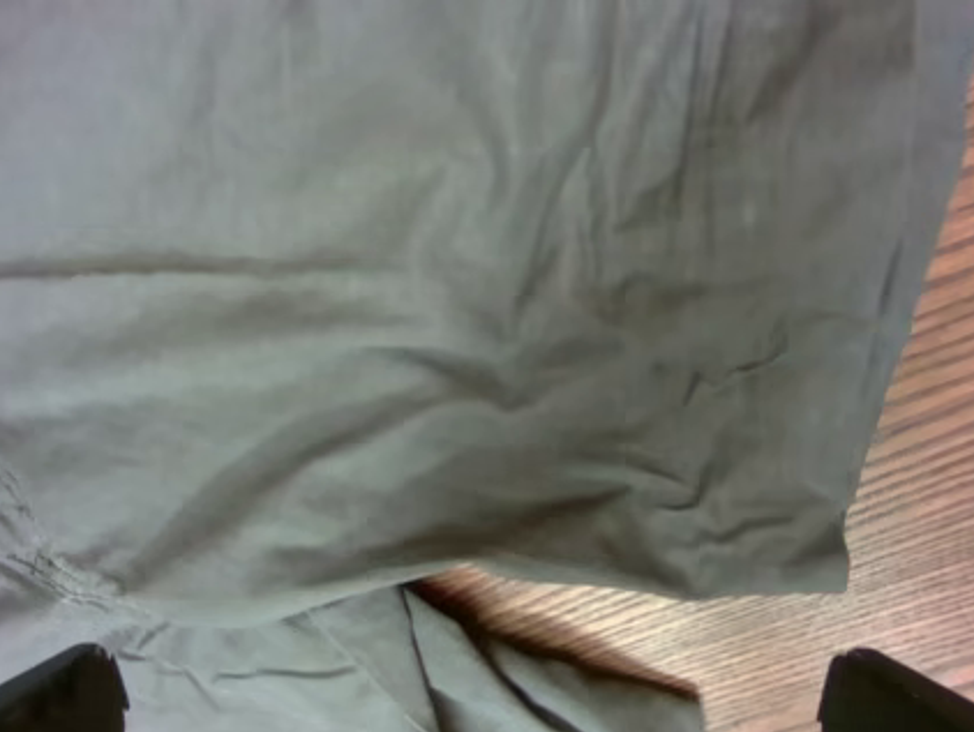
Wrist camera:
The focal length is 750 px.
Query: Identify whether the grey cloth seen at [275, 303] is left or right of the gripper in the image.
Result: left
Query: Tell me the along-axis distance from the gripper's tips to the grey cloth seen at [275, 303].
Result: 7 inches
